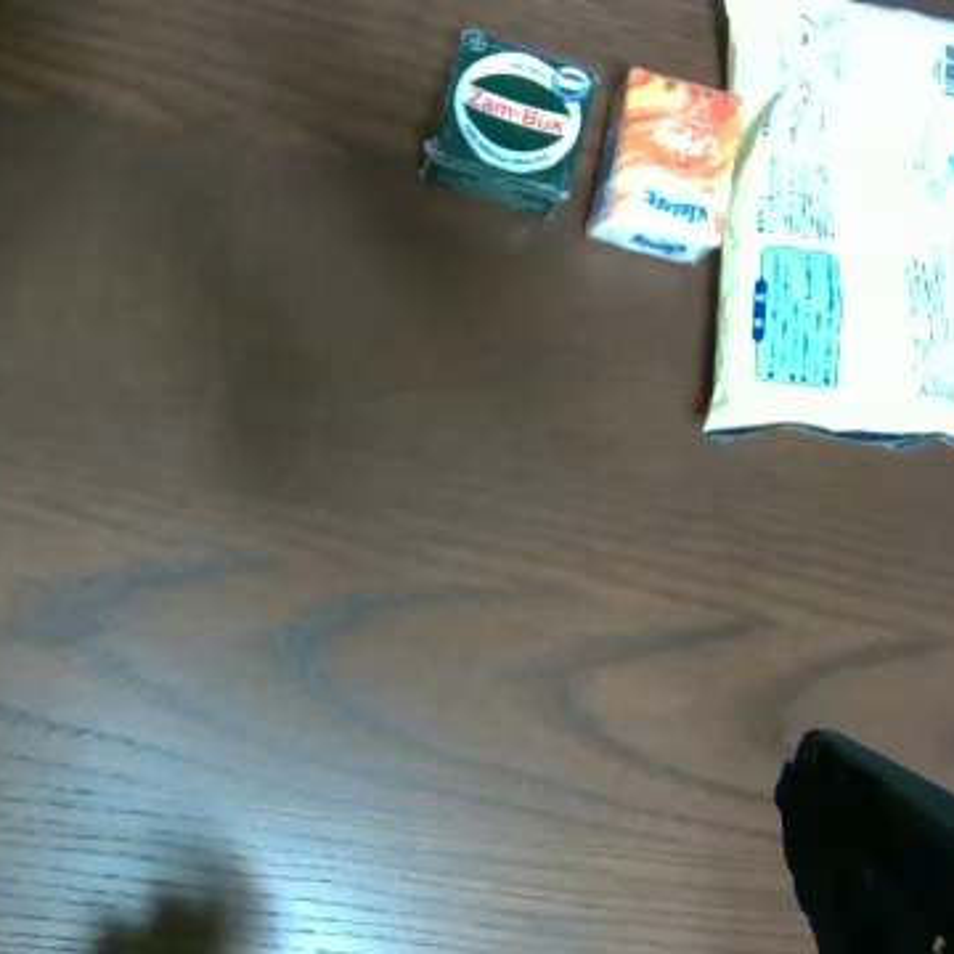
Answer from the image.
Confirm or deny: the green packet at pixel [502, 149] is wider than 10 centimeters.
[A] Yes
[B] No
[B]

